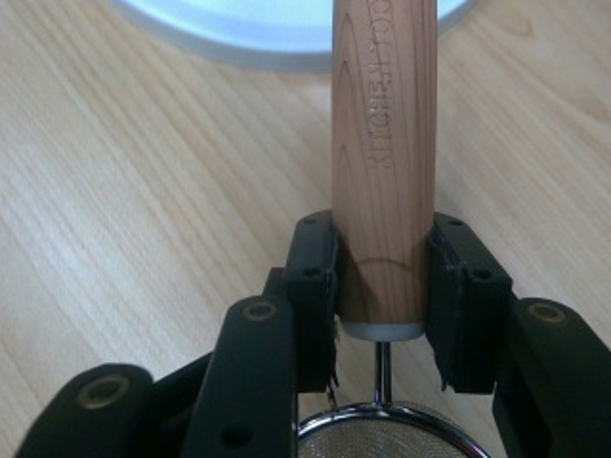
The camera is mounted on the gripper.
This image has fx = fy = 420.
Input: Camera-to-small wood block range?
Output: This image doesn't seem to have a small wood block in it.
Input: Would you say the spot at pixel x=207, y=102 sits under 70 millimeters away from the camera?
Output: No.
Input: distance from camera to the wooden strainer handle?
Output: ~89 millimeters.
